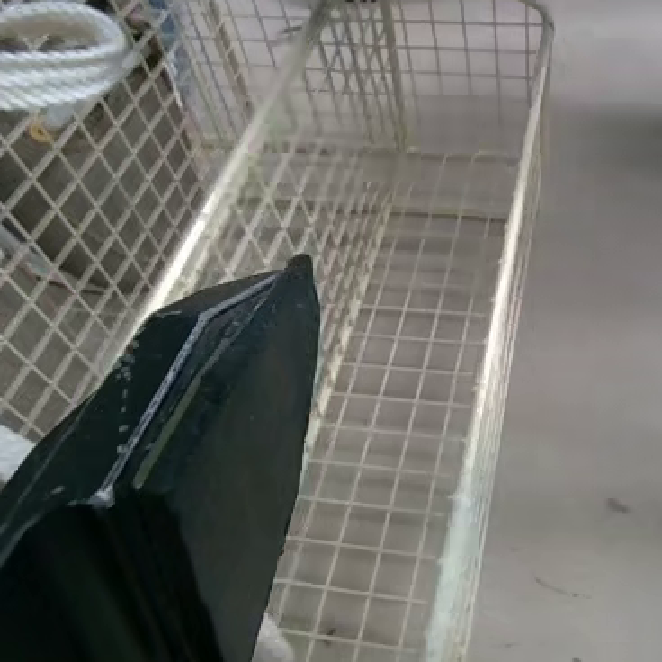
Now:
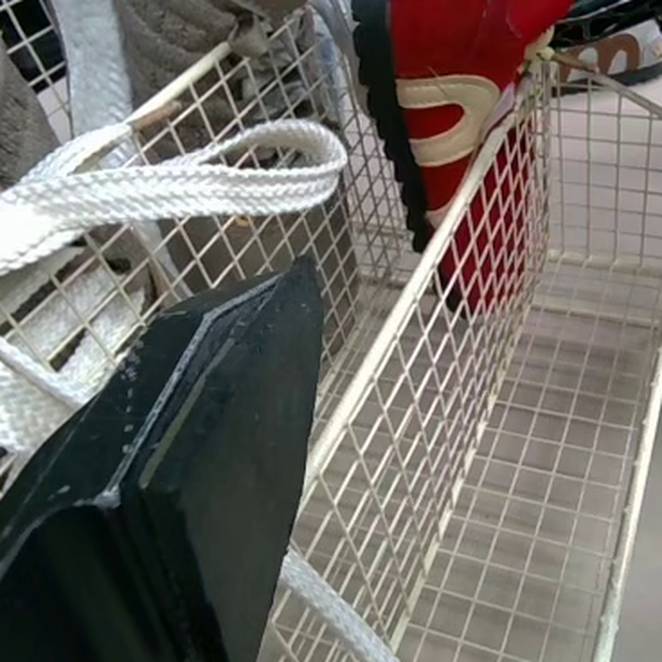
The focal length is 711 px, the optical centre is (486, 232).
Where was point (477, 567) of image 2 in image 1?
[350, 473]
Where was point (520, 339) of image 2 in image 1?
[383, 240]
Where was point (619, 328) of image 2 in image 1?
[483, 224]
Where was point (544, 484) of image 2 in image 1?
[413, 384]
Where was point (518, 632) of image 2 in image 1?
[395, 529]
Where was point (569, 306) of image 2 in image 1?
[431, 204]
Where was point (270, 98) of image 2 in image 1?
out of view
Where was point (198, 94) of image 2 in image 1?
out of view
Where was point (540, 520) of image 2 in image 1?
[411, 419]
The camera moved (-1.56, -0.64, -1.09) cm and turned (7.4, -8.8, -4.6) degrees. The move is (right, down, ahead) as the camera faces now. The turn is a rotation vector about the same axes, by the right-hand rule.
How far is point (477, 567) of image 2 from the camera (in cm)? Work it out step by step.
Same point in image 1: (350, 473)
Lens distortion: small
With the camera's turn undone = (350, 473) rotated by (-7.4, 8.8, 4.6) degrees = (433, 567)
Shift in x = 433 − 477 = -44 px
Pixels from centre = 433 − 486 = -53 px
Depth = (focal length × move right − pixels from centre × move ahead) / shift = (711 × (-1.56) − (-53) × (-1.09)) / (-44) = (-1109.16 − 57.77) / (-44) = -1166.93 / (-44) = 26.5 cm
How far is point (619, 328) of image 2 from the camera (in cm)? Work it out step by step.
Same point in image 1: (483, 224)
Lens distortion: small
With the camera's turn undone = (483, 224) rotated by (-7.4, 8.8, 4.6) degrees = (590, 321)
Shift in x = 590 − 619 = -29 px
Pixels from centre = 590 − 486 = 104 px
Depth = (focal length × move right − pixels from centre × move ahead) / shift = (711 × (-1.56) − 104 × (-1.09)) / (-29) = (-1109.16 − (-113.36)) / (-29) = -995.8 / (-29) = 34.3 cm
